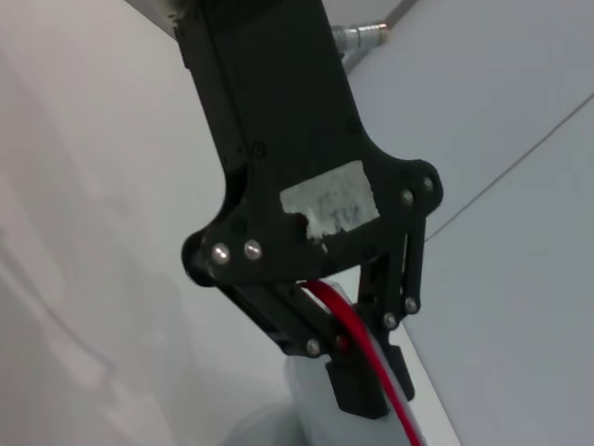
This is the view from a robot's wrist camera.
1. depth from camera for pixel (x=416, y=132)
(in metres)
0.55
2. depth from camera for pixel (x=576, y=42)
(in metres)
0.46
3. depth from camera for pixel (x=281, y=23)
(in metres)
0.13
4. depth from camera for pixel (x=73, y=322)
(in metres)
0.23
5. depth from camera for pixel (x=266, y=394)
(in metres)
0.28
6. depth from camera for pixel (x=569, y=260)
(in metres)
0.43
